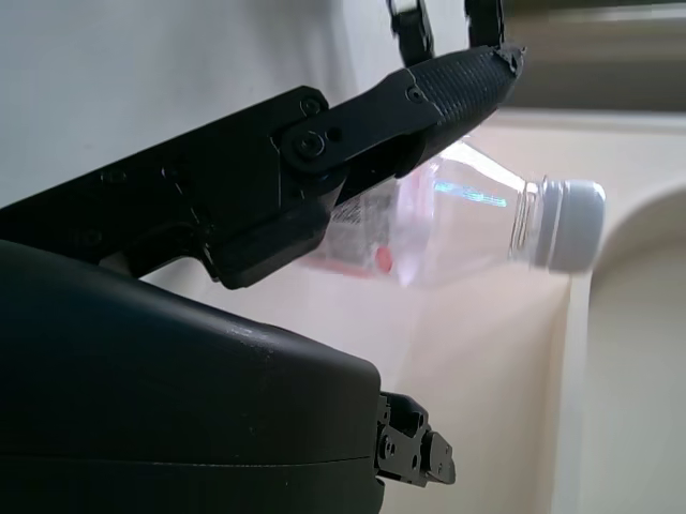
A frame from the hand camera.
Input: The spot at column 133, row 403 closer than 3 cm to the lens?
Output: No
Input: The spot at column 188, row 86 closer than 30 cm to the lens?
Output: Yes
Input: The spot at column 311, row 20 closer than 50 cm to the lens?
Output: Yes
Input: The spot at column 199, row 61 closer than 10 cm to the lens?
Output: No
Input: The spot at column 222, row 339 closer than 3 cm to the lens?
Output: No
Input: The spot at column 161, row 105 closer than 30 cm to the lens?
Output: Yes
